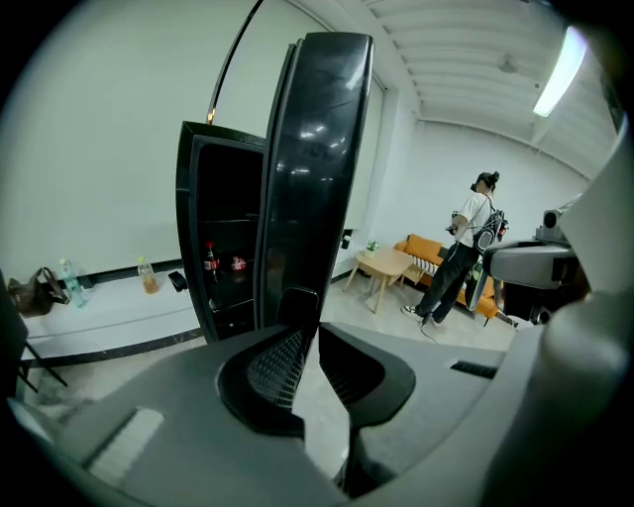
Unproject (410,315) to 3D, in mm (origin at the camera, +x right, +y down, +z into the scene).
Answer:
(1017, 703, 1367)

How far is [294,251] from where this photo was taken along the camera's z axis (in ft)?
0.328

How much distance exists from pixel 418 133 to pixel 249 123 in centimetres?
286.3

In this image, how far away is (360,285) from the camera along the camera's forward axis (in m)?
1.834

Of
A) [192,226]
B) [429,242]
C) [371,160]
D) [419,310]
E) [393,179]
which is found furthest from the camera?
[429,242]

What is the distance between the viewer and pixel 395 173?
6.048 feet

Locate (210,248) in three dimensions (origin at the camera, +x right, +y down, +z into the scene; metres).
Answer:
(-0.352, -0.005, 0.446)

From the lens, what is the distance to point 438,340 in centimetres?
108.5

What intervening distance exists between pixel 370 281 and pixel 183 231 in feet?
6.757

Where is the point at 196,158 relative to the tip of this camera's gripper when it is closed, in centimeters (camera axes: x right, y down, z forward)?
(-19.3, -19.5, 6.6)

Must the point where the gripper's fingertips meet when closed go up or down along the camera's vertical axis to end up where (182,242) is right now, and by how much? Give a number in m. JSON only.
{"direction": "up", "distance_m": 0.066}

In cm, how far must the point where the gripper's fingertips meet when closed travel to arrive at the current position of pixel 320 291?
2.5

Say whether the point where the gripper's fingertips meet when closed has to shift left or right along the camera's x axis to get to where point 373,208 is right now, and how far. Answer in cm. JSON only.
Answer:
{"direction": "right", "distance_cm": 74.4}

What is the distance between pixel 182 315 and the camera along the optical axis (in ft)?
2.098

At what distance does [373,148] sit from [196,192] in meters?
2.031

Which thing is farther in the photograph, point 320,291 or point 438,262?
point 438,262

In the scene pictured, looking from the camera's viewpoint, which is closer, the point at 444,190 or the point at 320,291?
the point at 320,291

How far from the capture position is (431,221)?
2.178 m

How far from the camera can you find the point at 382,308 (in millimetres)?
1465

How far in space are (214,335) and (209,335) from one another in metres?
0.013

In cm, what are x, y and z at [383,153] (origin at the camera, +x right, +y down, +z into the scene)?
(85.2, -119.1, 158.1)

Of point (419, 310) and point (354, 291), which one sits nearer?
point (419, 310)

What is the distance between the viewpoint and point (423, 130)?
1872mm

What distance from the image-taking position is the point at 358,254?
1.512 m

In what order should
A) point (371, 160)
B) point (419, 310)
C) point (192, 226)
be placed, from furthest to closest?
point (371, 160) > point (419, 310) > point (192, 226)

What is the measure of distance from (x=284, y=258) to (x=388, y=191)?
2.197 metres

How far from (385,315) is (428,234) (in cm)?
179.4
